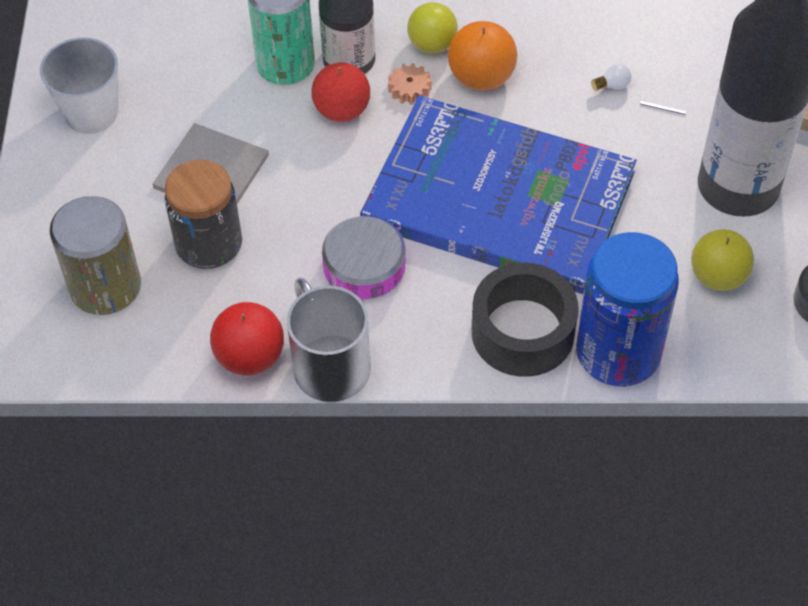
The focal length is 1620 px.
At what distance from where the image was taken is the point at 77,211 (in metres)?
1.578

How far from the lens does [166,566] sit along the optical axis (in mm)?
2277

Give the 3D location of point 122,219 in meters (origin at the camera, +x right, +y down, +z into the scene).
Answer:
(-0.273, -0.081, 1.574)

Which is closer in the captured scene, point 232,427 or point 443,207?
point 443,207

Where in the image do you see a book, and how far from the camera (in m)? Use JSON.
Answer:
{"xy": [499, 190], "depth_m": 1.697}

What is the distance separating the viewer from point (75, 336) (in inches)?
64.17

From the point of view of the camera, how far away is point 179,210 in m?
1.592

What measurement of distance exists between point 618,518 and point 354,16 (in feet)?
2.996

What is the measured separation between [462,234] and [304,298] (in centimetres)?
20.5

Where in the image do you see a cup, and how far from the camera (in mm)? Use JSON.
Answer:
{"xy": [83, 76], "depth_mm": 1779}

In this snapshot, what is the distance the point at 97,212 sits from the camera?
1.577 meters

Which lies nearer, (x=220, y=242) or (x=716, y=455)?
(x=220, y=242)

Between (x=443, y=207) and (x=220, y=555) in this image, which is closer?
(x=443, y=207)

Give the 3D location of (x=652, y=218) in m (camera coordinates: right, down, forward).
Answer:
(0.261, -0.088, 1.700)

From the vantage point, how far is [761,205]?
1690mm

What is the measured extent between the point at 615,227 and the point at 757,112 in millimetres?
208

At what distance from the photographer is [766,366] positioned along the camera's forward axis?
1602mm

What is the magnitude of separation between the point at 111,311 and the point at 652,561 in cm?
97.1

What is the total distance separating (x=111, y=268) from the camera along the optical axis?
1580 mm
